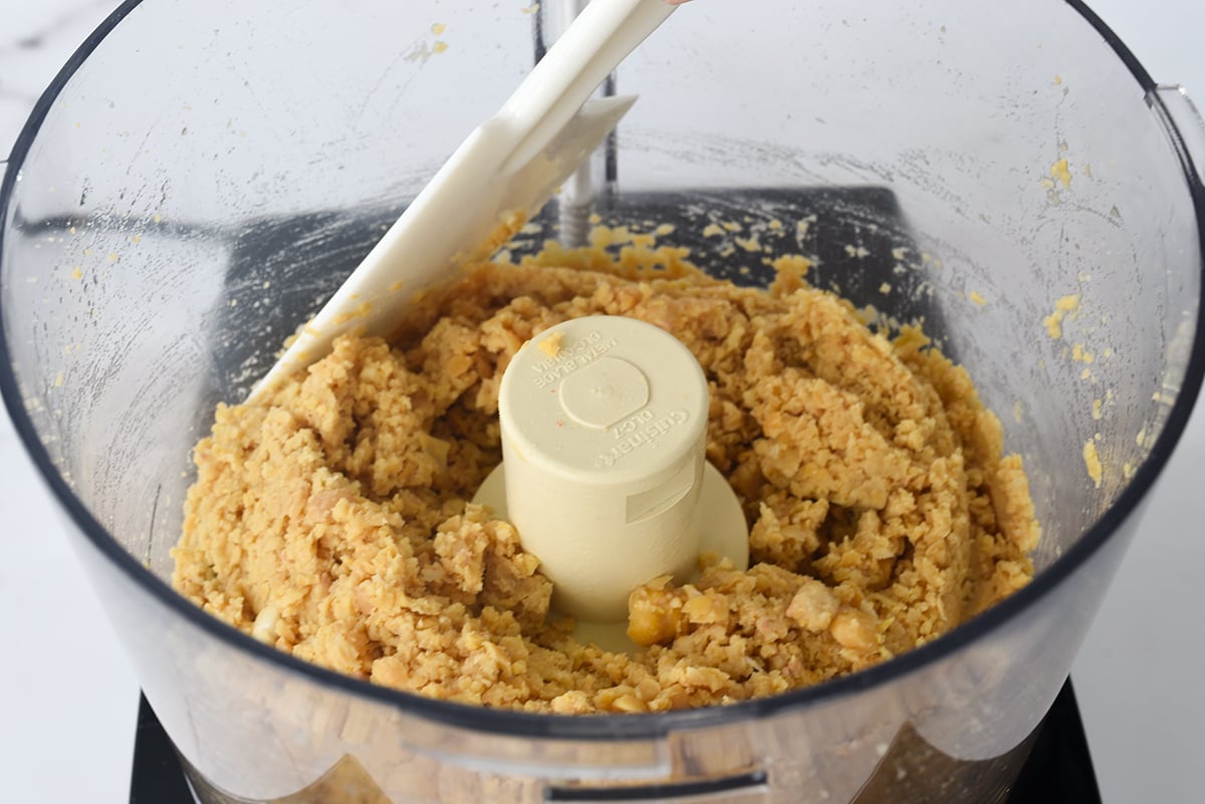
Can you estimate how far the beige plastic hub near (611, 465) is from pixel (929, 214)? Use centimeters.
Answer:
approx. 13.5 cm
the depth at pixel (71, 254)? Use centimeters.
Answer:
approx. 41.4 cm
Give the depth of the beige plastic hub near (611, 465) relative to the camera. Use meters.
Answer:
approx. 0.387 m
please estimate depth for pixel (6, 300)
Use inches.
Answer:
approx. 15.0 in
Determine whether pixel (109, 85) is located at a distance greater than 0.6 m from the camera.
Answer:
no
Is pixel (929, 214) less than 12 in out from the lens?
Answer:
no
